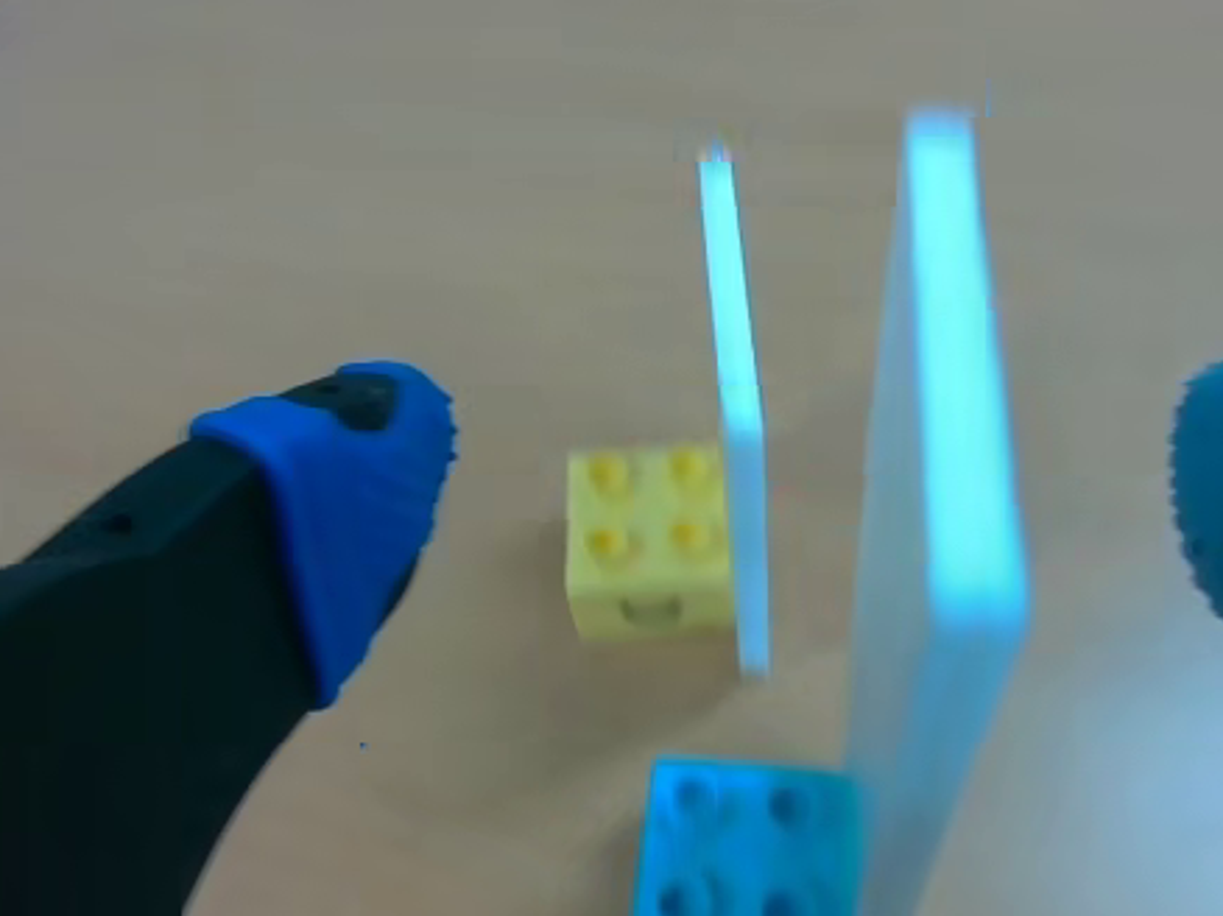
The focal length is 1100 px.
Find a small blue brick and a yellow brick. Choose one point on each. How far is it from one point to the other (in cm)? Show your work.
Small blue brick: pixel (752, 844), depth ≈ 16.4 cm
Yellow brick: pixel (646, 576), depth ≈ 20.5 cm
Gap across the image ≈ 3.7 cm
Depth gap = 20.5 - 16.4 = 4.1 cm
Distance = √(gap across the image² + depth gap²) = √(3.7² + 4.1²) = 5.5 cm
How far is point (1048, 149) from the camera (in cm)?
31.7
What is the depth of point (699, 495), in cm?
21.7
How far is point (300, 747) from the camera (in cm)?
20.6
